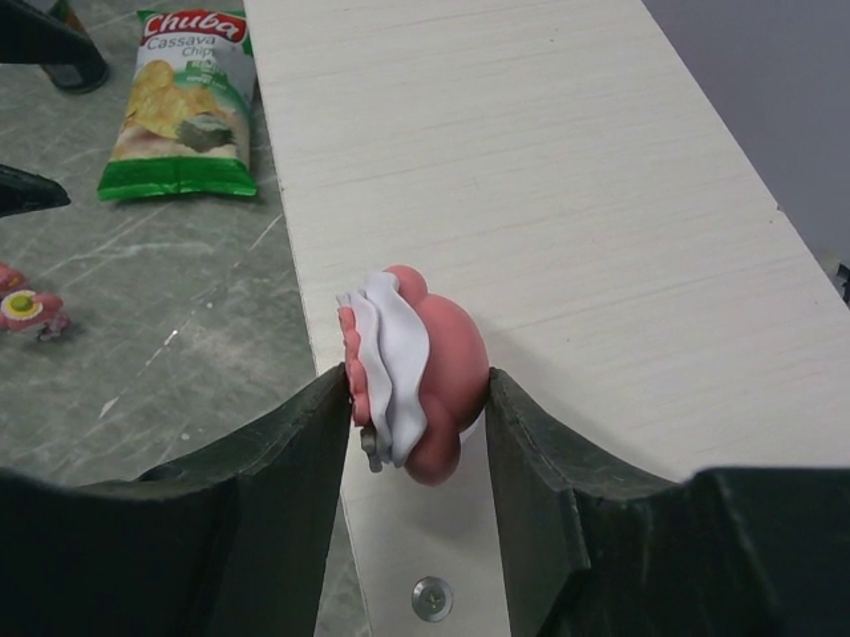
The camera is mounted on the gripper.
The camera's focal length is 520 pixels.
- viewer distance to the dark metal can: 26.5 in
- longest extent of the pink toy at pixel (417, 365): 2.4 in
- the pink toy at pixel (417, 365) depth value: 5.0 in
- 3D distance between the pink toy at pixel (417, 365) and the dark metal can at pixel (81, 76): 30.8 in
